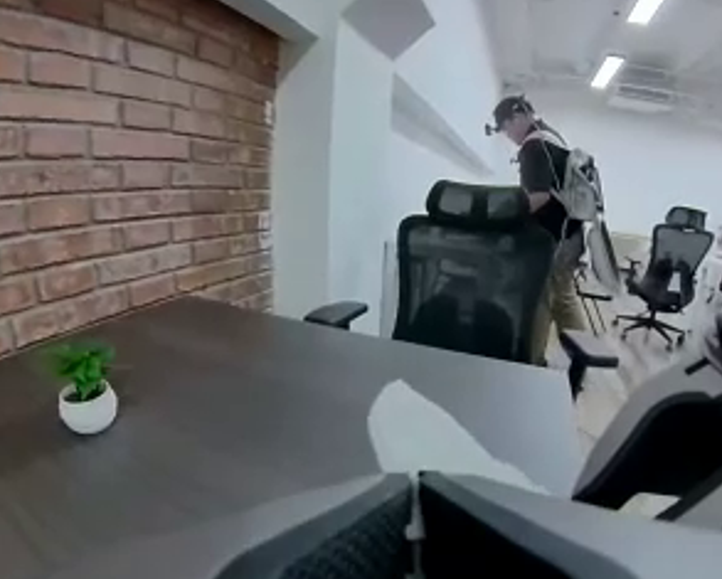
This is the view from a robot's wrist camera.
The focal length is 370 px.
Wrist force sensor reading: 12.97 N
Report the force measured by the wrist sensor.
The wrist sensor measured a force of 12.97 N.
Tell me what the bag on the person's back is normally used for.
It is normally used for carrying belongings hands-free.
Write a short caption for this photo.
Office desk with a potted plant
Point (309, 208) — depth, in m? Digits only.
1.036
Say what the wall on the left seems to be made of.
The wall on the left seems to be made of reddish-brown bricks.
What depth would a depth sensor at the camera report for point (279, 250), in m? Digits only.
1.104
